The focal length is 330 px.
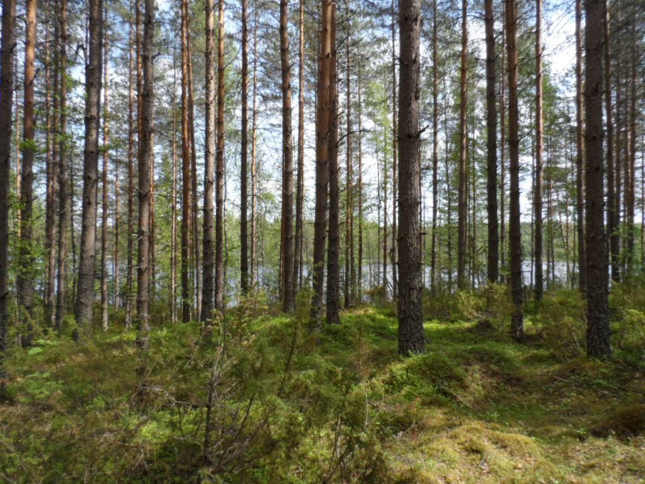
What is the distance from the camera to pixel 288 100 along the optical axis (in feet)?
32.5

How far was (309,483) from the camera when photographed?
251 centimetres

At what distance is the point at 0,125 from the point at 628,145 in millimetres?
20709

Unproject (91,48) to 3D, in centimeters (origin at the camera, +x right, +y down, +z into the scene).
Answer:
(-490, -410, 702)

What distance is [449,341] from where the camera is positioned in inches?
306

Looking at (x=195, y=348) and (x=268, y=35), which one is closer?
(x=195, y=348)

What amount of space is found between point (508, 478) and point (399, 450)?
3.14ft

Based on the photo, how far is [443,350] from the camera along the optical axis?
20.6 ft

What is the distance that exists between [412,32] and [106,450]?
6597mm

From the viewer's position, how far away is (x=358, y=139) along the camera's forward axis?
715 inches

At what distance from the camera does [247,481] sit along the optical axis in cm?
230

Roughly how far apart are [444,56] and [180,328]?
48.7ft

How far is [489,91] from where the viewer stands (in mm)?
8562

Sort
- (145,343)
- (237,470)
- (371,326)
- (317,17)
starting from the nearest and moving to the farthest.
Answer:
(237,470) → (145,343) → (371,326) → (317,17)

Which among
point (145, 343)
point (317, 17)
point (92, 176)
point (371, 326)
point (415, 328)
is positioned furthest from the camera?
point (317, 17)

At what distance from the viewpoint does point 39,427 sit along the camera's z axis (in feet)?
7.90

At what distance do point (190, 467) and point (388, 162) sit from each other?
1749 centimetres

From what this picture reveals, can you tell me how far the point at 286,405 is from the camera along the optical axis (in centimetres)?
221

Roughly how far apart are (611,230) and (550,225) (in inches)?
459

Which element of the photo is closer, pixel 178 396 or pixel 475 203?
pixel 178 396

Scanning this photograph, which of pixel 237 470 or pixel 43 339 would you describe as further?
pixel 43 339

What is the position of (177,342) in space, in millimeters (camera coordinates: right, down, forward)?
(-1271, 880, 2902)

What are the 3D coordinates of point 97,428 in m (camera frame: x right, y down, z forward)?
(-1.46, 1.22, 2.16)
